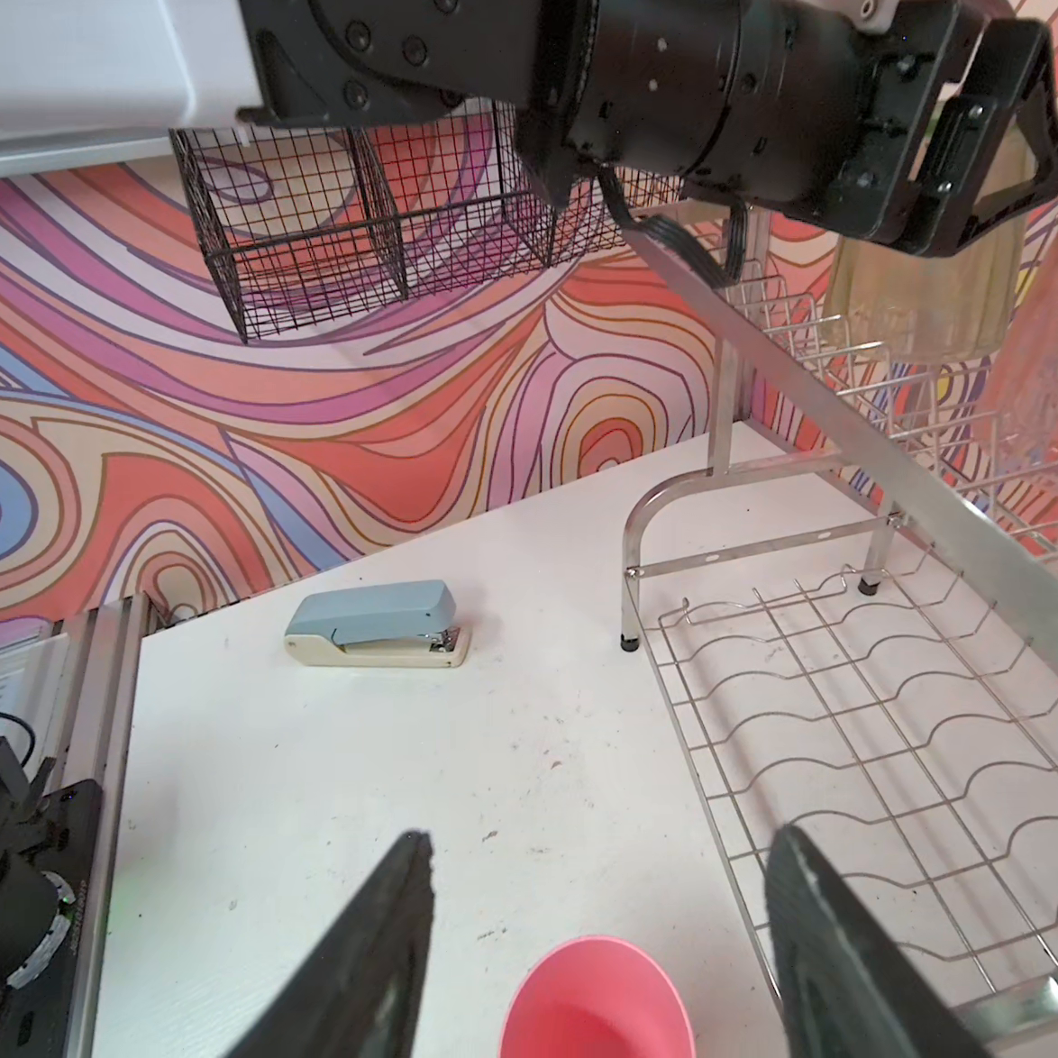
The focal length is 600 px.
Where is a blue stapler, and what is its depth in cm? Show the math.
Pixel: (368, 624)
Opposite edges: (289, 624), (454, 624)
Apparent span = 454 - 289 = 165 px
True span ~ 14.1 cm
Distance = focal length * true span / apparent span = 600 * 14.1 / 165 = 51.3 cm
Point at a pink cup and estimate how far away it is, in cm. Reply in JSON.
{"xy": [597, 1003], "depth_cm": 29.0}
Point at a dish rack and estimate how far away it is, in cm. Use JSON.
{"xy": [890, 699], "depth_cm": 46.9}
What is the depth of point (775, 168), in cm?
21.1
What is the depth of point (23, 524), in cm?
54.1
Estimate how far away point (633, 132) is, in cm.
18.7
